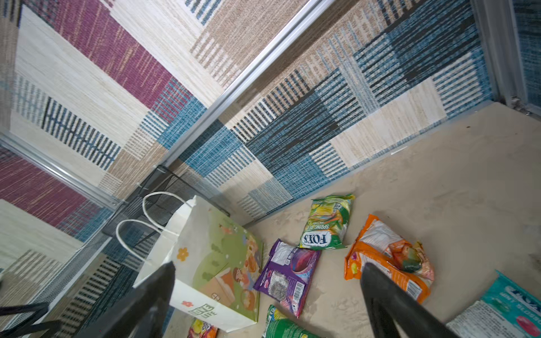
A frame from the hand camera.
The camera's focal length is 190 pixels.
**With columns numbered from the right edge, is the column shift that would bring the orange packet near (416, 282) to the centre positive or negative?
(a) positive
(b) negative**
a

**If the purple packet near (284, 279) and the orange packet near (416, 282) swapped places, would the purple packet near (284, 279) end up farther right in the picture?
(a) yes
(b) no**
a

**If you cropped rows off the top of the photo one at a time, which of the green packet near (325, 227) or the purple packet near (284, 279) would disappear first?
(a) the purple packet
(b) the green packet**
b

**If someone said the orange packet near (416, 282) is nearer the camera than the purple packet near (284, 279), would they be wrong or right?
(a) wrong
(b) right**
b

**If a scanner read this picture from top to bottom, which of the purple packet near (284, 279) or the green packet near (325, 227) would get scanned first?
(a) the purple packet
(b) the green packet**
b

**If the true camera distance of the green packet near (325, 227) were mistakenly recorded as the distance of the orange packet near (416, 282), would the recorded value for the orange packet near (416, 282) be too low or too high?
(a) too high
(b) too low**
a

